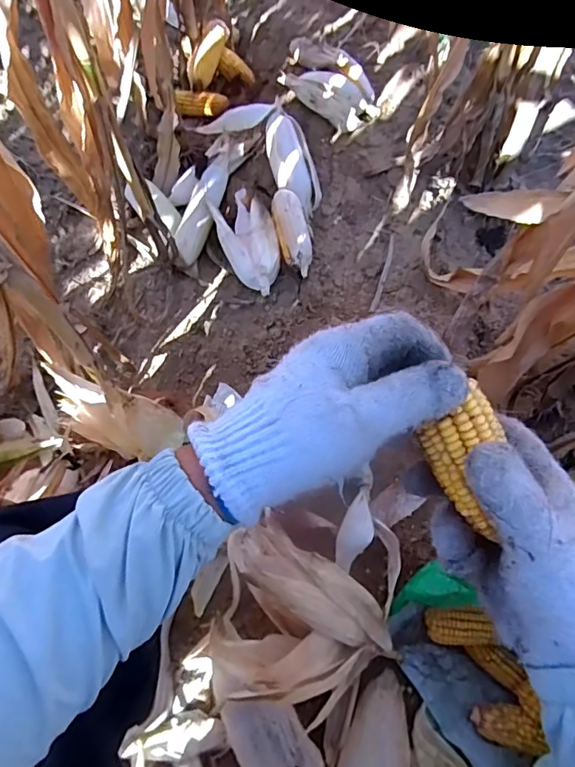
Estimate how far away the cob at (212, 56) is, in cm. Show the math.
Opposite edges: (220, 22), (196, 88)
Physical span ≈ 16.3 cm
Span in the image = √((220 - 196)² + (88 - 22)²) = 70 px
Focal length ≈ 500 px
Depth = focal length · physical span / span in the image = 500 · 16.3 / 70 = 116.4 cm
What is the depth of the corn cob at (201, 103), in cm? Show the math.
Opposite edges: (174, 101), (229, 104)
Physical span ≈ 12.5 cm
Span in the image = √((229 - 174)² + (104 - 101)²) = 55 px
Depth = focal length · physical span / span in the image = 500 · 12.5 / 55 = 113.6 cm
